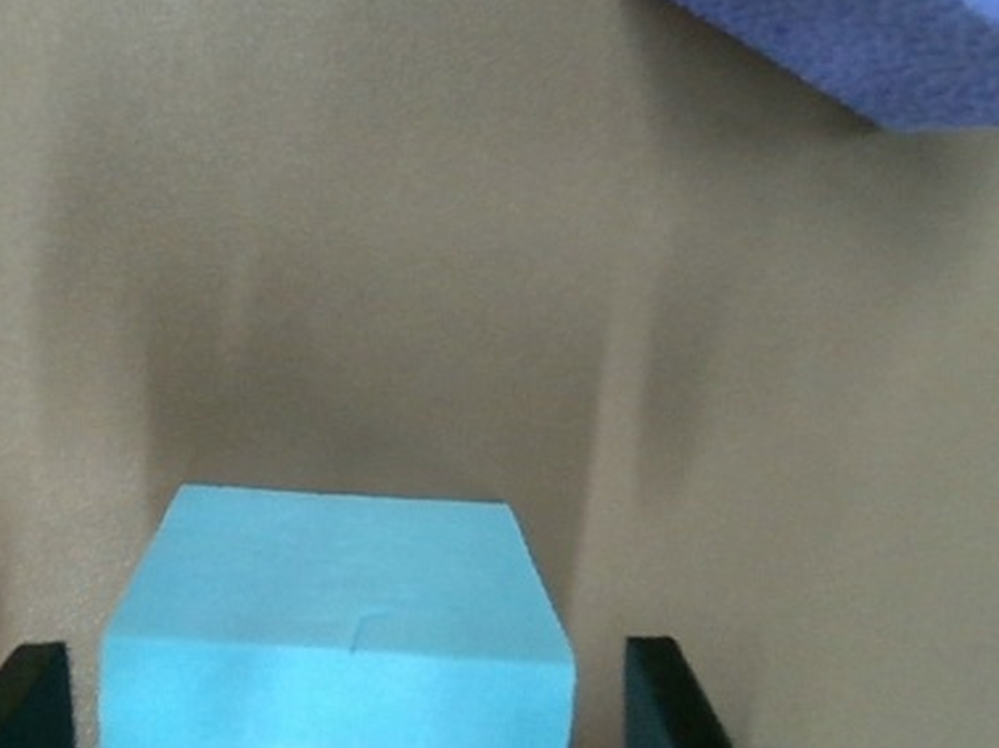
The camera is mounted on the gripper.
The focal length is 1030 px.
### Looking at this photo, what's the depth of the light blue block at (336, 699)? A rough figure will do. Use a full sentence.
The distance between the lens and the light blue block at (336, 699) is 0.12 metres.

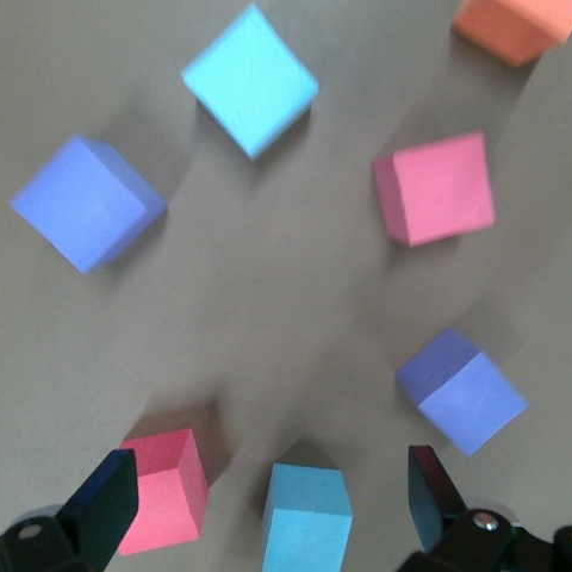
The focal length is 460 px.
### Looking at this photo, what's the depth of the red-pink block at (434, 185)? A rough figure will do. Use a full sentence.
The distance between the lens and the red-pink block at (434, 185) is 0.30 metres.

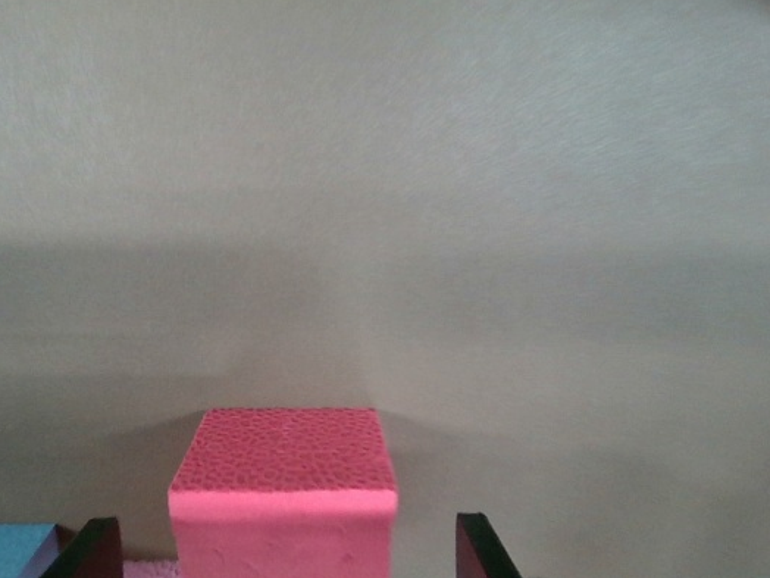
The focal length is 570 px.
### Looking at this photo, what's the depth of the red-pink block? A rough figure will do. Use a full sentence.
The distance between the lens and the red-pink block is 0.14 metres.

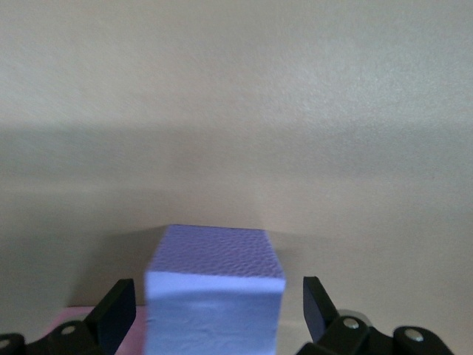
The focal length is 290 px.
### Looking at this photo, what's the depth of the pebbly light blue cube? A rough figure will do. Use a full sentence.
The distance between the lens and the pebbly light blue cube is 0.12 metres.

